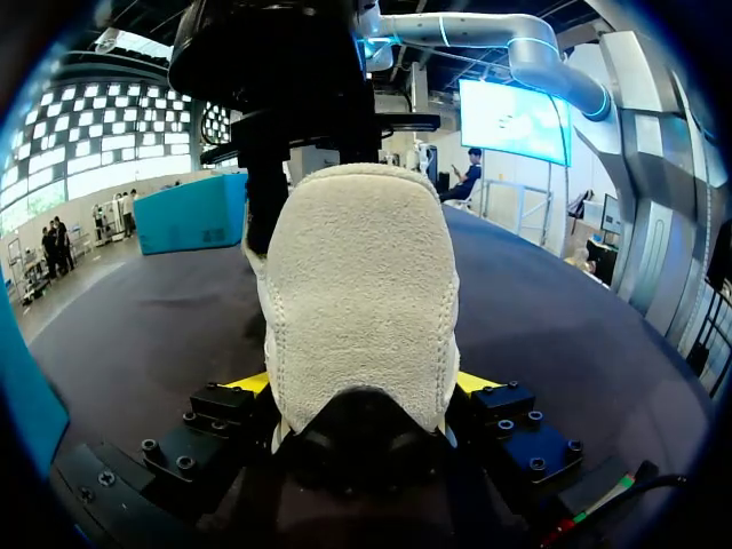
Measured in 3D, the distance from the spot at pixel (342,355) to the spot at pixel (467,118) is 85.6 in.
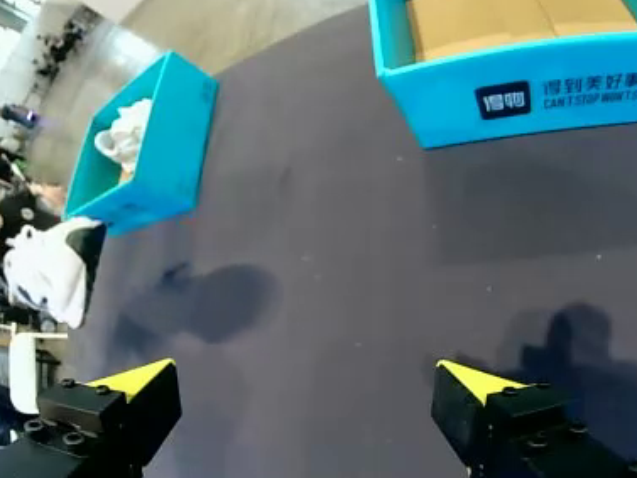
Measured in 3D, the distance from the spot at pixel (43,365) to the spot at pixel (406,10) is 161.6 in.
